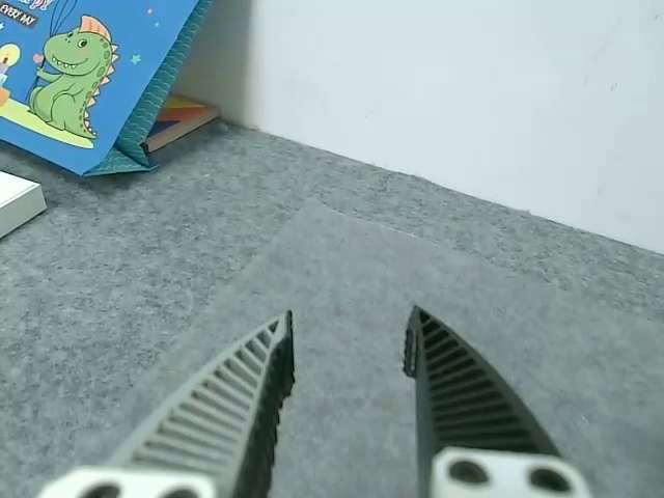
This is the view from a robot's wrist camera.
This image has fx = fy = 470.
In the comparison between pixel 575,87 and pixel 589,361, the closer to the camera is pixel 589,361.
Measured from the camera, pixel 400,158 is forty-seven centimetres away.
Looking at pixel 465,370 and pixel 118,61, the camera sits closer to pixel 465,370.
